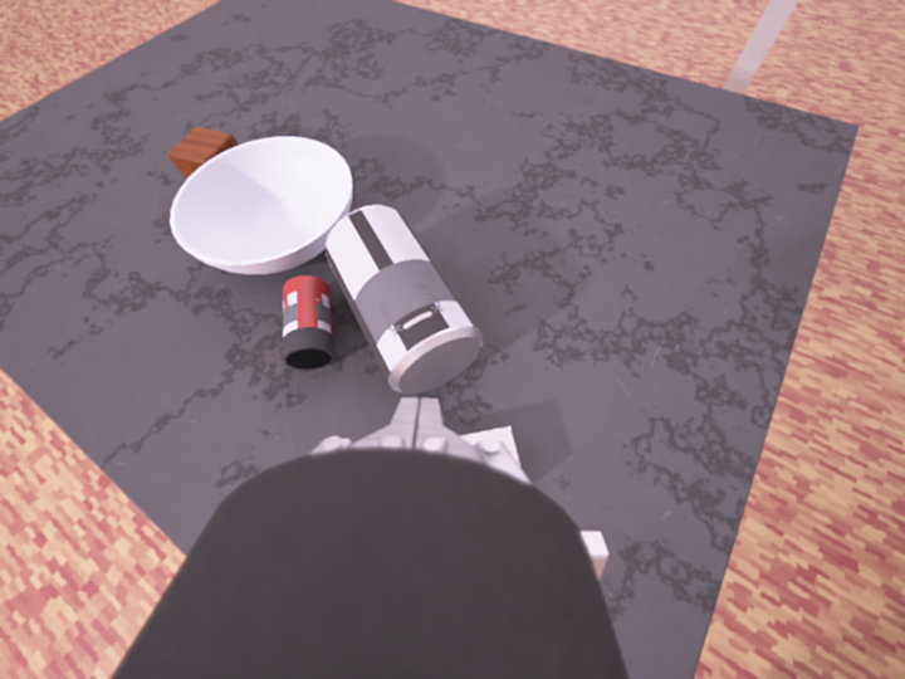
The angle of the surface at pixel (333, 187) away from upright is 41 degrees.
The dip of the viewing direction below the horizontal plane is 62 degrees.
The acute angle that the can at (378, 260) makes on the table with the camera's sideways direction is 61 degrees.
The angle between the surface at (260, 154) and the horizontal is 72 degrees.
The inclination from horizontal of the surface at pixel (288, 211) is 1 degree.
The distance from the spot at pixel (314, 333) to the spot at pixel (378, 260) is 6.8 centimetres.
